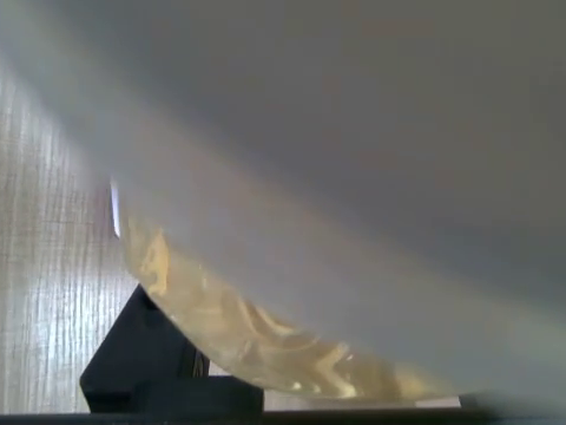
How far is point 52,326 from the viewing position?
193 millimetres

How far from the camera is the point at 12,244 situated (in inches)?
7.15

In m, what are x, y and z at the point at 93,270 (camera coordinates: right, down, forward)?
(-0.102, 0.031, 0.207)

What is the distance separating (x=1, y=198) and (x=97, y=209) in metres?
0.04

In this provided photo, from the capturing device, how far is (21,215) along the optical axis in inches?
7.24

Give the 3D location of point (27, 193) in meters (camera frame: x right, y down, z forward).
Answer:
(-0.124, -0.010, 0.186)

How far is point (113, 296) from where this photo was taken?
21.5 cm

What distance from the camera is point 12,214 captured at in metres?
0.18

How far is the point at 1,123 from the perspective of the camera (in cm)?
17.9

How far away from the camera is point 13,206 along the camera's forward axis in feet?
0.60

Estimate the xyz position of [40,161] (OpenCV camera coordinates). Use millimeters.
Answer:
(-120, -25, 190)

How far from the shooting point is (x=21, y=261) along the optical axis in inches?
7.25

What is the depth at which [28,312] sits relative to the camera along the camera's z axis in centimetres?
18.6
